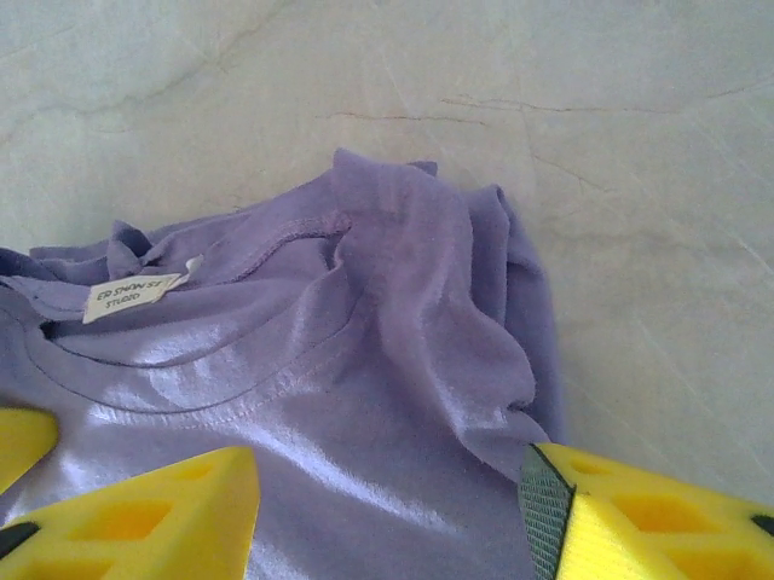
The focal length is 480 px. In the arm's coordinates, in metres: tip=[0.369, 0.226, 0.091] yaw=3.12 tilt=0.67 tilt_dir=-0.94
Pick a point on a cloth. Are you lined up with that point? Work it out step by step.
Cloth: pixel (358, 331)
Where the gripper would land if it went straight down: (446, 432)
Gap right in the picture ~ -0.030 m
Gap up in the picture ~ 0.026 m
Picture right, in the arm's axes = (cos(yaw), sin(yaw)) = (cos(3.12), sin(3.12)) = (-1.000, 0.022)
Picture up, in the arm's axes = (-sin(yaw), cos(yaw)) = (-0.022, -1.000)
Move = gap right * picture right + gap up * picture up = -0.030 * (-1.000, 0.022) + 0.026 * (-0.022, -1.000) = (0.029, -0.027) m
Target = tip + move = (0.369, 0.226) + (0.029, -0.027) = (0.398, 0.199) m
Length of the move = sqrt(0.029**2 + (-0.027)**2) = 0.040 m
Lined up (within 0.02 m)? 0.040 >= 0.02, so no
